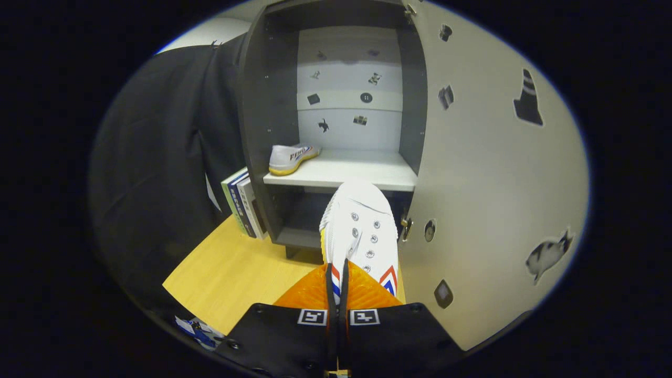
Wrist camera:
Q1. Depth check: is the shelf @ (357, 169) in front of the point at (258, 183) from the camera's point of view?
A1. no

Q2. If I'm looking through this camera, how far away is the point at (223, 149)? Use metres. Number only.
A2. 0.645

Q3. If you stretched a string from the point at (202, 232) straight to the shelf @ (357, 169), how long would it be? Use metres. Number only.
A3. 0.885

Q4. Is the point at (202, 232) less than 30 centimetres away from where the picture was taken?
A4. no

